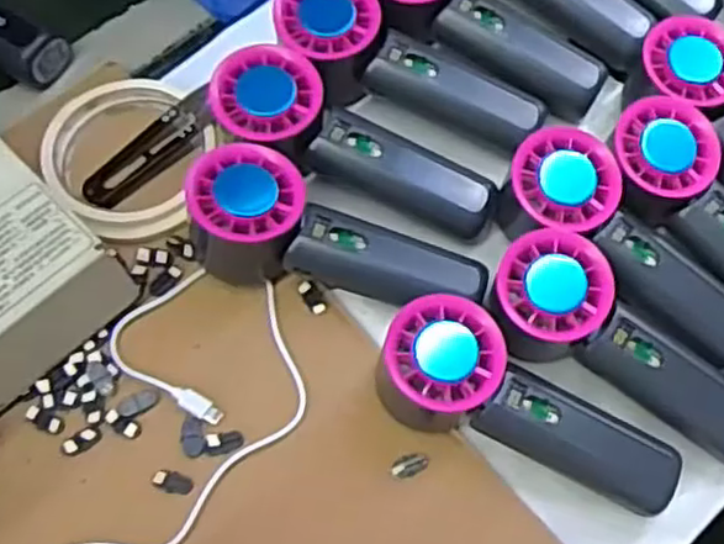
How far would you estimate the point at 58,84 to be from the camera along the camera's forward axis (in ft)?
1.701

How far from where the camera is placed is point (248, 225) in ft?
1.384

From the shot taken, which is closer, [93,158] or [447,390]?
[447,390]

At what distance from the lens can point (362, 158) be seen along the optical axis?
0.458 meters

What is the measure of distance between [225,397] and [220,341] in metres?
0.031

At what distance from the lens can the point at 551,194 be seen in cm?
42.4

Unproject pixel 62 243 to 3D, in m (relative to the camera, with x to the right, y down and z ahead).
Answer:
(-0.136, -0.012, 0.403)

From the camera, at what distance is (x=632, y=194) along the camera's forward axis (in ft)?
1.419

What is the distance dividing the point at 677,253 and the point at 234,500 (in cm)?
25.8

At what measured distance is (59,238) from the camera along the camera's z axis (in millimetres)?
404

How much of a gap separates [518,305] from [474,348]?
34mm

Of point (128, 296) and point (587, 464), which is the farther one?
point (128, 296)

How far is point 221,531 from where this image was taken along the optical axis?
0.411m

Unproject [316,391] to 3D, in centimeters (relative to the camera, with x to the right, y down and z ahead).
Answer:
(-2.3, 6.1, 43.2)

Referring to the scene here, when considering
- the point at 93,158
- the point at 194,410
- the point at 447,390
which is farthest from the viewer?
the point at 93,158

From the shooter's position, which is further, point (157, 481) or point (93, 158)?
point (93, 158)

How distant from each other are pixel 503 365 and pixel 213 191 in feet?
0.543

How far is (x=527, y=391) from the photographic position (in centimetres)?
39.8

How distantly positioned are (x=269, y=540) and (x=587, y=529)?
0.158 m

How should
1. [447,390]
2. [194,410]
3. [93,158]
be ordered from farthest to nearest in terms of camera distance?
[93,158] > [194,410] > [447,390]

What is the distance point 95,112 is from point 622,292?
0.308m

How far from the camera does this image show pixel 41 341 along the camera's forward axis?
1.357 feet

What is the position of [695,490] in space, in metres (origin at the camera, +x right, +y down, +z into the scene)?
(0.171, 0.112, 0.414)
